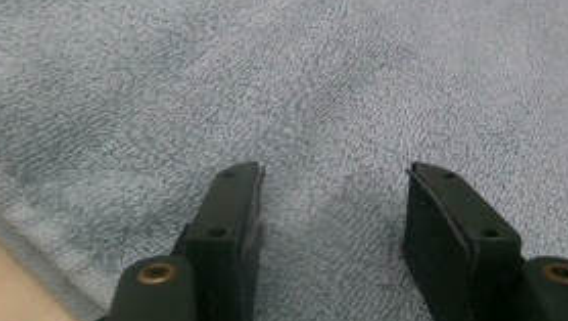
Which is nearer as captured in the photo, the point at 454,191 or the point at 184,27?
the point at 454,191

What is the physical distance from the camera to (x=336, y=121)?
13.2cm

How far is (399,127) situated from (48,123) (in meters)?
0.098

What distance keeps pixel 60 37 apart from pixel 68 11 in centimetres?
1.4

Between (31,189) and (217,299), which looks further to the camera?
(31,189)

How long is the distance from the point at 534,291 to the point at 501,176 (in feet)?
0.273

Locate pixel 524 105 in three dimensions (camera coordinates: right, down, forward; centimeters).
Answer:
(9.1, -2.1, 16.6)

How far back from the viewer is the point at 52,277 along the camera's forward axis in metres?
0.085

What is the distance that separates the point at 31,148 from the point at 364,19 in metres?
0.123

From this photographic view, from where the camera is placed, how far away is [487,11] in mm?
192

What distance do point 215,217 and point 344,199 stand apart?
0.147 ft

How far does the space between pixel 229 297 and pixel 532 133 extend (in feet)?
0.444

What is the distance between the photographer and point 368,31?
16.7 centimetres

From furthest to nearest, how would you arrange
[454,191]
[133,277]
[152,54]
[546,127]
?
[546,127] → [152,54] → [454,191] → [133,277]

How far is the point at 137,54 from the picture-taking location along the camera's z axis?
0.125m

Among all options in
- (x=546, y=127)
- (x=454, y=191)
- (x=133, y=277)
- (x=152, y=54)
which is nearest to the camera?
(x=133, y=277)

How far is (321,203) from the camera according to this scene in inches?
4.33

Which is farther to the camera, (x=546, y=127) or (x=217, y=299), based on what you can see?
(x=546, y=127)

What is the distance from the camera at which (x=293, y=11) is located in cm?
16.2

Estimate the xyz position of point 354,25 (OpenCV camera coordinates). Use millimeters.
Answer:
(26, -50, 166)

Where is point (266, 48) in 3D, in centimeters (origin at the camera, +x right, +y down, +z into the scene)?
(-0.5, -3.6, 14.3)

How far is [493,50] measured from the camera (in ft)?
0.586

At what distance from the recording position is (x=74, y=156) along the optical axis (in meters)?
0.099
